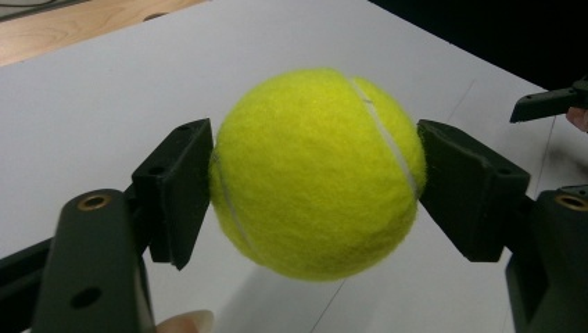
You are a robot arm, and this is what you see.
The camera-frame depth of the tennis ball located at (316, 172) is 0.078 meters.
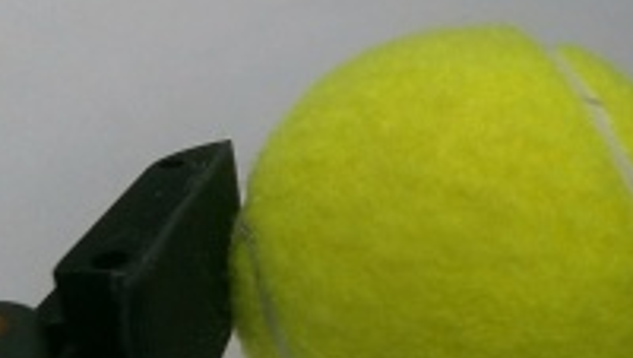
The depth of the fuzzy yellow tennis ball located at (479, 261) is 0.075 meters.
